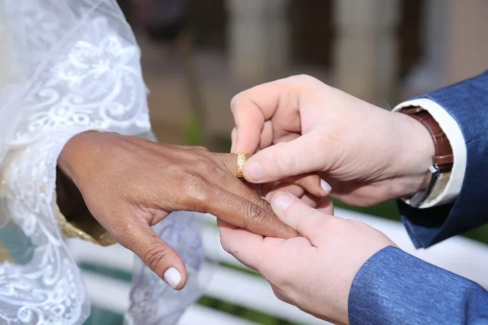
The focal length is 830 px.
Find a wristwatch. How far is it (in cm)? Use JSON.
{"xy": [437, 159], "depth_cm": 59.6}
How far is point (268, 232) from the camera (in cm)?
52.9
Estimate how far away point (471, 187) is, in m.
0.598
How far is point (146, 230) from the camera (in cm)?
50.7
